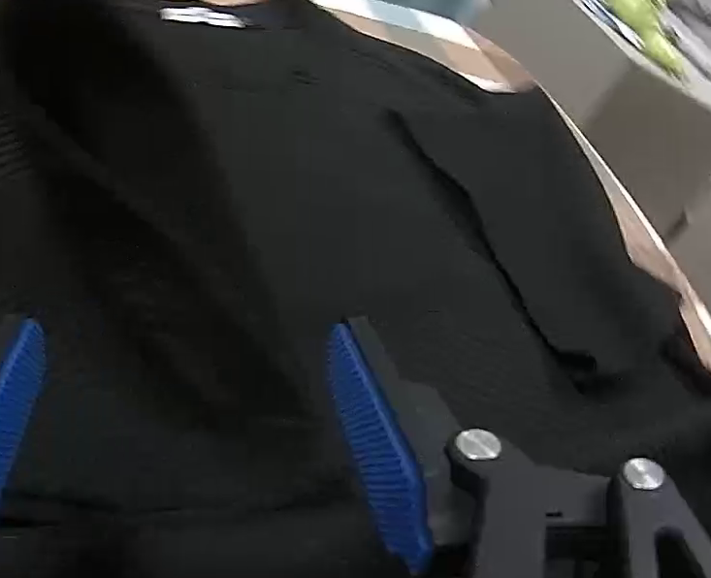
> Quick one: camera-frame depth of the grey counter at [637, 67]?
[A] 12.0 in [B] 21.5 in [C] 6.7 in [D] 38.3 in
D
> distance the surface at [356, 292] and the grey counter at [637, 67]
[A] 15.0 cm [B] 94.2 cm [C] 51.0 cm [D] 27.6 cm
B
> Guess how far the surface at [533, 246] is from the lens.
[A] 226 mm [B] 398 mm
B
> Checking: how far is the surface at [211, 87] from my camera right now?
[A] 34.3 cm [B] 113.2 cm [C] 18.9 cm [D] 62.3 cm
A
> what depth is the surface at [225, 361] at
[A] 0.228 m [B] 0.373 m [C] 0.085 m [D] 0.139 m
A
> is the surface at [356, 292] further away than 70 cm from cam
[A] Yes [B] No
B
